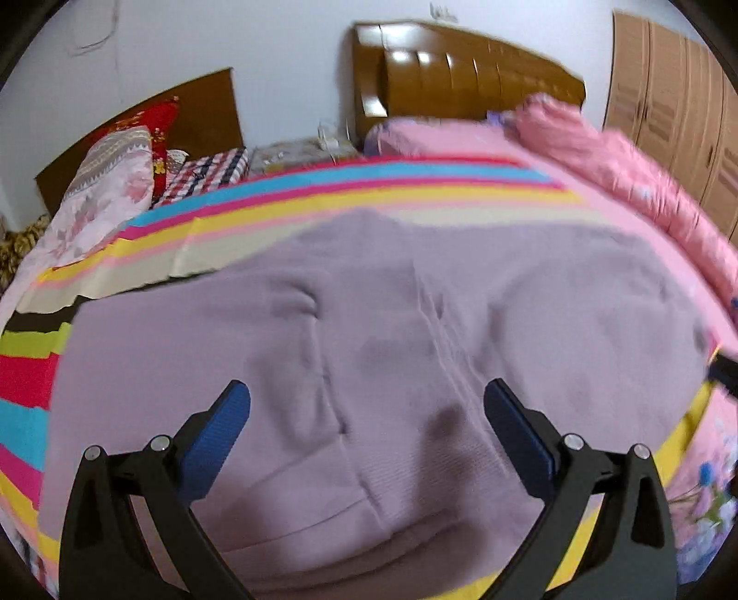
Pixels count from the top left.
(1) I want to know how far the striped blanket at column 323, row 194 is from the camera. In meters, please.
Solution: 0.370 m
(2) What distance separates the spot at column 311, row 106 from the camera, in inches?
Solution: 48.3 in
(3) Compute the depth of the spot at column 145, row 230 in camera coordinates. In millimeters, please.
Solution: 340 mm
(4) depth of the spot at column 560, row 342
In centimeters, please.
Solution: 19.4 cm
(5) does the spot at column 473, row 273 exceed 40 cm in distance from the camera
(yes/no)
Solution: no
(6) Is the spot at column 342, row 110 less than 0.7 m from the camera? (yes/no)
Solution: no
